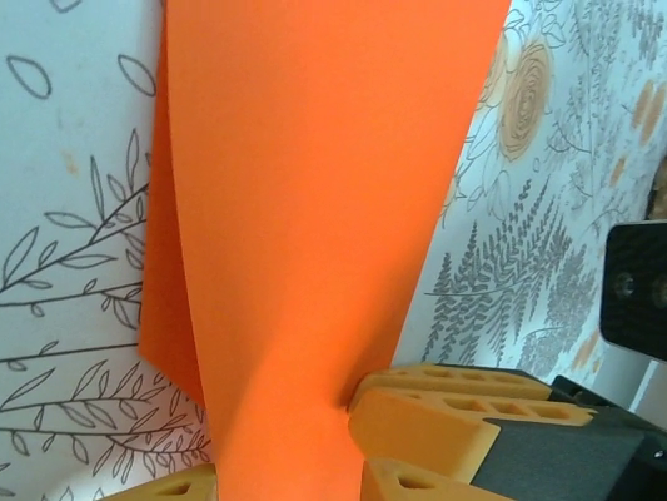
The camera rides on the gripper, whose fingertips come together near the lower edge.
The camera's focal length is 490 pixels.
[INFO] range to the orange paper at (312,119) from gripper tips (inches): 2.8
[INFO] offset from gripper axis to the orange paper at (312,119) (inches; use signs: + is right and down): [0.1, -2.4]
